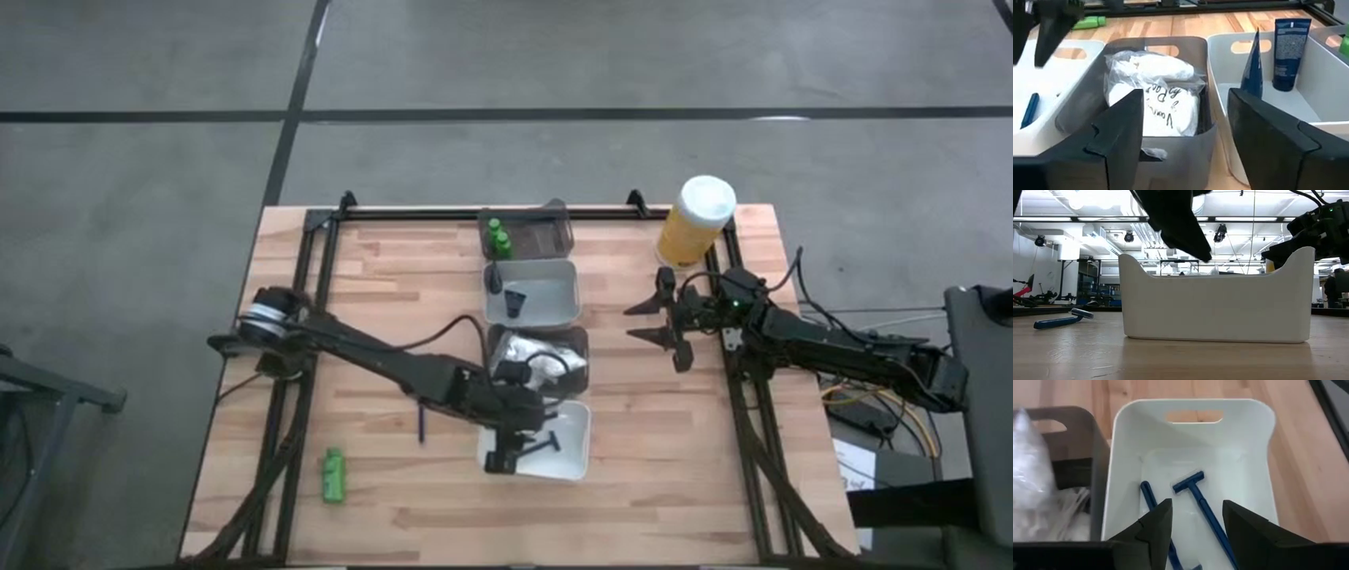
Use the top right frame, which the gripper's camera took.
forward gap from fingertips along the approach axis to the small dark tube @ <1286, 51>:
23.4 cm.
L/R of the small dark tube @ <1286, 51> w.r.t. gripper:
Right.
